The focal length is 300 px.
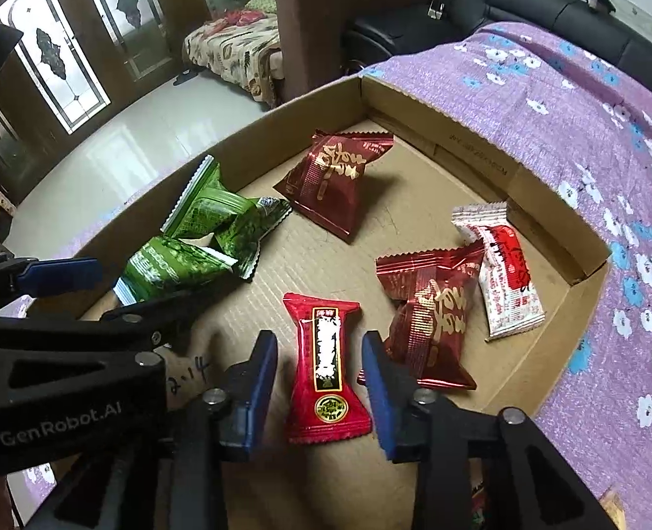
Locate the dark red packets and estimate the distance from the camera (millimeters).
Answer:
(426,316), 110 millimeters

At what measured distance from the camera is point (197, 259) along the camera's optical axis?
13.9cm

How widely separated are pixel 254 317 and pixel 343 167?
88 millimetres

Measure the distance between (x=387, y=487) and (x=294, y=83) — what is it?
1.436 m

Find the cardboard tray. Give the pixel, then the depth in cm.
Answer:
(544, 203), 13.2 cm

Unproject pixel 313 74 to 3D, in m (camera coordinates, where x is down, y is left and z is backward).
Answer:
(-0.802, 0.047, -1.102)

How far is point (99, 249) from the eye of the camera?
5.91 inches

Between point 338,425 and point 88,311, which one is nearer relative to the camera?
point 338,425

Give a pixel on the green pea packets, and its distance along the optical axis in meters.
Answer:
[175,264], 0.131 meters

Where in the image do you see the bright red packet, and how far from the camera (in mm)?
(328, 366), 118 mm

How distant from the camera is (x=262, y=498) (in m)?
0.107

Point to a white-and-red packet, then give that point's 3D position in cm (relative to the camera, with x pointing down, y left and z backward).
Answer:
(505, 272), at (0.4, -8.6, -12.7)

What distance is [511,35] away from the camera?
0.270m

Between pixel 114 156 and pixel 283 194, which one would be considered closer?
pixel 283 194

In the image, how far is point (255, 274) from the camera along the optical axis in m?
0.160

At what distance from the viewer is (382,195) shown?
17.7 cm

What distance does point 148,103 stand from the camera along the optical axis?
1.961m

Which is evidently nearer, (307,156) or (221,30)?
(307,156)

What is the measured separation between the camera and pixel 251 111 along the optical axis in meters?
1.586

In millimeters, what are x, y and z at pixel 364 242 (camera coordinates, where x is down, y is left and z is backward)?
(-12, -21, -162)

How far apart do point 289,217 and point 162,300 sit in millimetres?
90

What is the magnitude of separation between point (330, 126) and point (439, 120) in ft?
0.261
